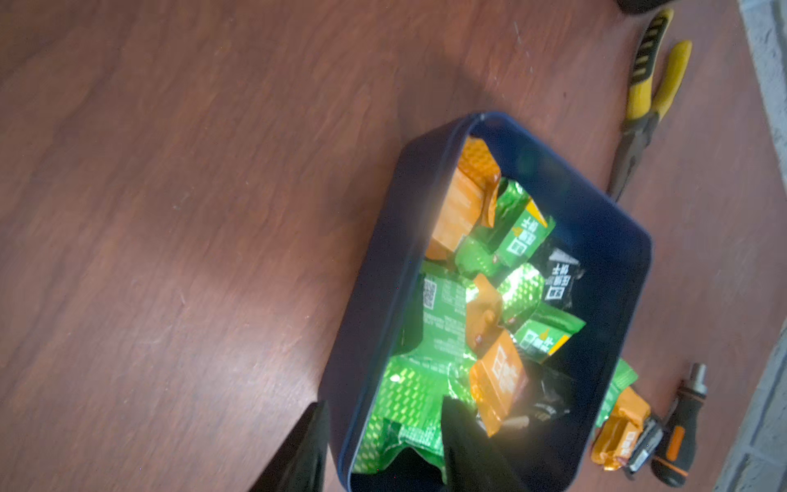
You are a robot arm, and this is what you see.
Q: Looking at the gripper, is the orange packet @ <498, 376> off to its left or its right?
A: right
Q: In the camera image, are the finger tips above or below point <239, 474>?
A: above
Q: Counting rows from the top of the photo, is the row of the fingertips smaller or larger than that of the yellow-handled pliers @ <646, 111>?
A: larger
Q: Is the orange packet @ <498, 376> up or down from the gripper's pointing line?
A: down
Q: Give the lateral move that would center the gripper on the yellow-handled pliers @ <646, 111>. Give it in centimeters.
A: right 22.7
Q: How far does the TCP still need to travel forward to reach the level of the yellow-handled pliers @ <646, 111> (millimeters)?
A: 206
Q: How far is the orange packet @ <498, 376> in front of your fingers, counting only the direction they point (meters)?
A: 0.057
